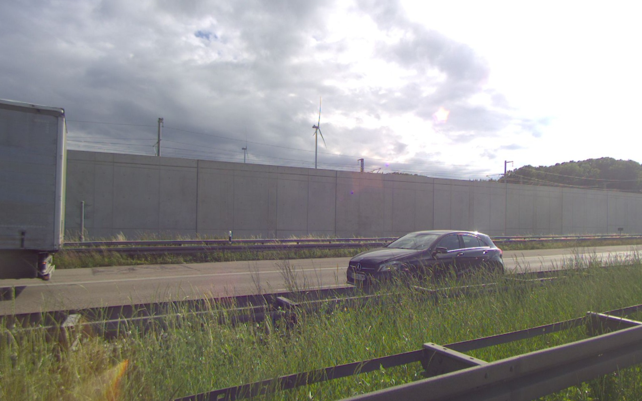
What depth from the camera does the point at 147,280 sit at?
10.2 metres

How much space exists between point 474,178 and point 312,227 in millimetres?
17878

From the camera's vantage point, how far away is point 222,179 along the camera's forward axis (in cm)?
2487

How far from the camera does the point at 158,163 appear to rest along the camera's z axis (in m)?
22.9

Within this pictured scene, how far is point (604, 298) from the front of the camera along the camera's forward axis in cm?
414

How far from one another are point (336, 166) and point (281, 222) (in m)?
5.99

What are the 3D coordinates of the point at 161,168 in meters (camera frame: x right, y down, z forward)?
(-9.24, -1.80, 22.95)

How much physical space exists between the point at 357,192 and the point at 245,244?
42.8 feet

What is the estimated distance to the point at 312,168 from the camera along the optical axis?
2827 centimetres

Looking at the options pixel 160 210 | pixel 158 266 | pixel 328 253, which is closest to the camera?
pixel 158 266

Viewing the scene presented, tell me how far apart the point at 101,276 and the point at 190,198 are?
502 inches

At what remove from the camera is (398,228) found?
32.4m

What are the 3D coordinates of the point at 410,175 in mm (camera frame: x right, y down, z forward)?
(7383, -2002, 33180)

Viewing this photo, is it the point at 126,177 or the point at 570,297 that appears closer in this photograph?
the point at 570,297

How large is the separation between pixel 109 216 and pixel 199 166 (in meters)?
15.5

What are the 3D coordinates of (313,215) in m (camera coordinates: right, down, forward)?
(-0.58, 1.00, 28.15)

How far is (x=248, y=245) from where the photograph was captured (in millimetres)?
19203

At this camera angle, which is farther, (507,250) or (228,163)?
(228,163)

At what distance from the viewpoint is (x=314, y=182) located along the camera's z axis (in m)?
28.3

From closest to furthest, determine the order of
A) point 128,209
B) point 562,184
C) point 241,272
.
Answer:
point 128,209 → point 241,272 → point 562,184

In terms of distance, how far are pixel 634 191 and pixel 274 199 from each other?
5345 cm

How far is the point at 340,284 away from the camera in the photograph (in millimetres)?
9768
